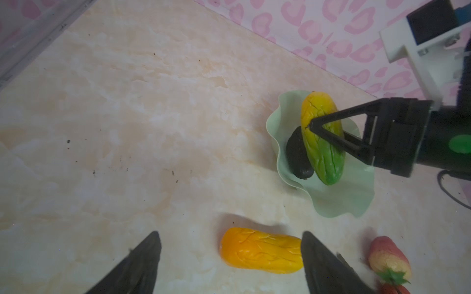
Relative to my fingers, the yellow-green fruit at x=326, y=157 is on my right.
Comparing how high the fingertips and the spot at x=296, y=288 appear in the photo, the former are higher.
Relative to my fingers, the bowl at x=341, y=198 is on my right.
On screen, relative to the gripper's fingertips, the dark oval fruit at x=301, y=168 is higher.
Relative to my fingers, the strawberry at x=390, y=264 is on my right.
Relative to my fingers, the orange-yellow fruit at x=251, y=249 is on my right.
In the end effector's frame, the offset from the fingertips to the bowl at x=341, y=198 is 19.5 centimetres right, 11.4 centimetres down and 15.2 centimetres forward.
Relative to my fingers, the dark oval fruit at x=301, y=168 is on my right.
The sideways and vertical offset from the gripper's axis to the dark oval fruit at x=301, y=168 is 12.6 centimetres right and 7.0 centimetres down.
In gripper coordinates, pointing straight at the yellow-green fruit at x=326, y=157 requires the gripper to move down.
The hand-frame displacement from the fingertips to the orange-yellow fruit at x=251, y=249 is 2.7 centimetres right, 10.5 centimetres down and 6.4 centimetres forward.
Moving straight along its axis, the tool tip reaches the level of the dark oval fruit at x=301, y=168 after 17.3 centimetres.
